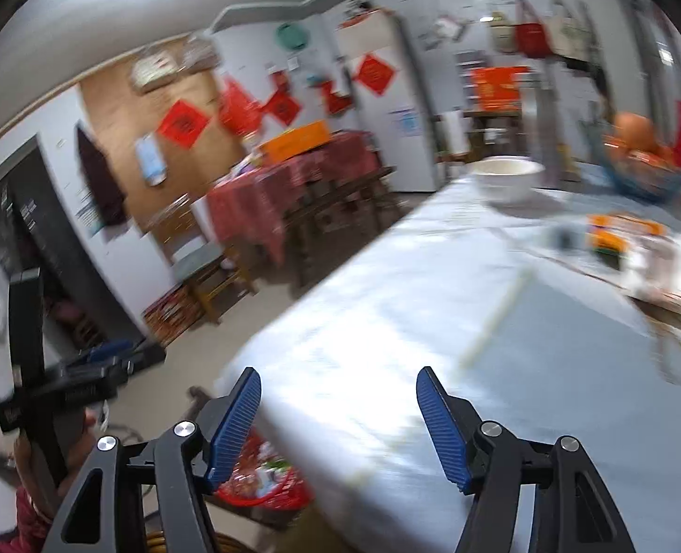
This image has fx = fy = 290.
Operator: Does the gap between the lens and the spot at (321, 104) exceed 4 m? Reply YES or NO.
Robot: NO
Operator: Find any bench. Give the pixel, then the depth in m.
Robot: (301, 228), 1.58 m
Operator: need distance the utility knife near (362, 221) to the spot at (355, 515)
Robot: I can't tell, because I don't see any utility knife.
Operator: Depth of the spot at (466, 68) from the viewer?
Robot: 1.67 m
